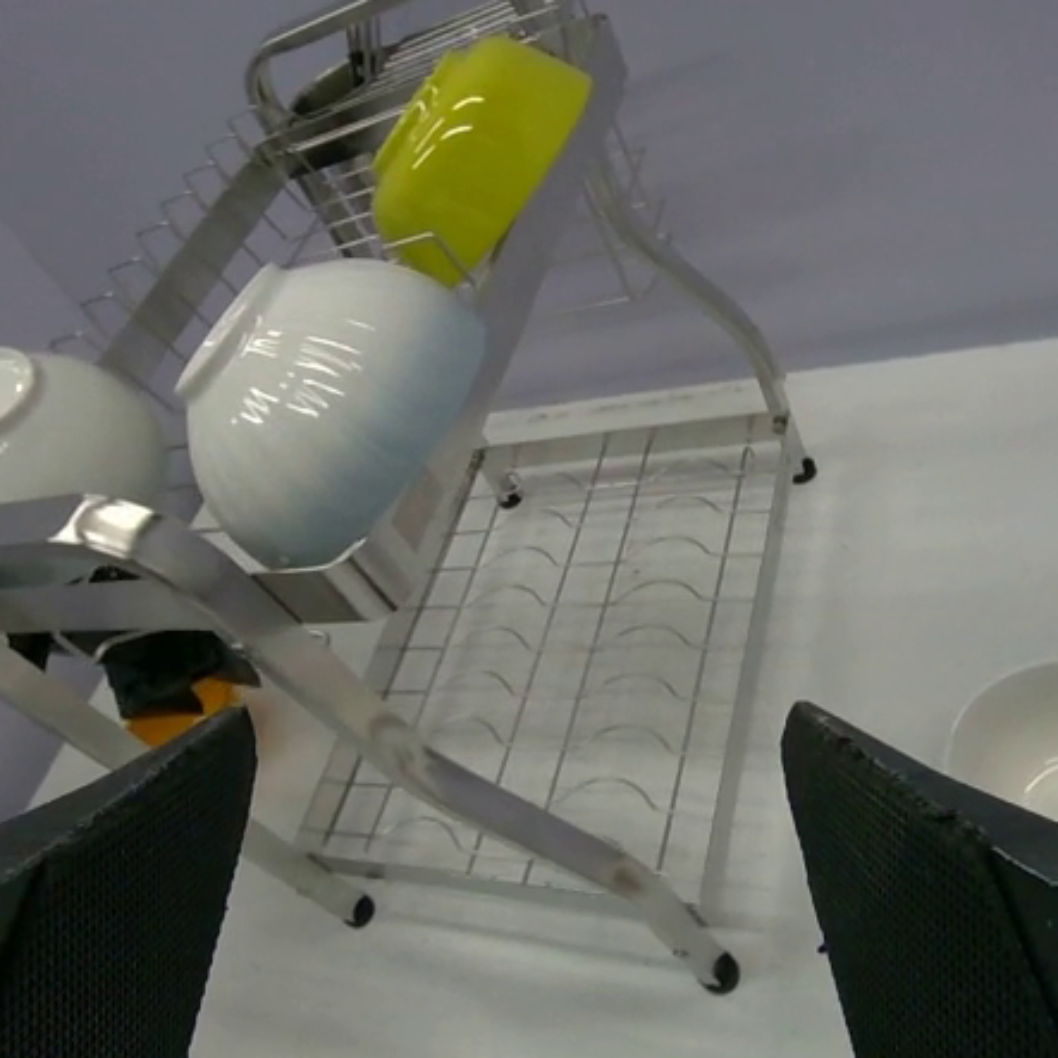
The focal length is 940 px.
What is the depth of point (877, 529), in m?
0.662
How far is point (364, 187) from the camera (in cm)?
61.7
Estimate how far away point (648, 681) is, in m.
0.610
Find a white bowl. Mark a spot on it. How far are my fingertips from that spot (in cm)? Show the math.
Where the fingertips would meet: pixel (518, 701), depth ≈ 14.9 cm
White bowl: pixel (325, 388), depth ≈ 27.8 cm
Ahead = object depth - fingertip depth = 27.8 - 14.9 = 12.9 cm
Right of the fingertips ≈ -5.8 cm
Down from the fingertips ≈ -7.7 cm
Total distance = √(ahead² + right² + down²) = √(12.9² + (-5.8)² + (-7.7)²) = 16.1 cm
